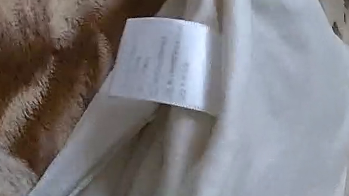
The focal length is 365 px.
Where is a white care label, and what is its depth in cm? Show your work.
Pixel: (162, 66)
Endpoints: (118, 53), (210, 69)
Size in the image = √((210 - 118)² + (69 - 53)²) = 93 px
True size ≈ 3.0 cm
Depth = focal length · true size / size in the image = 365 · 3.0 / 93 = 11.8 cm
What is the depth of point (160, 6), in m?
0.139
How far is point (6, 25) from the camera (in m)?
0.097
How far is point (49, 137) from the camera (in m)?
0.114
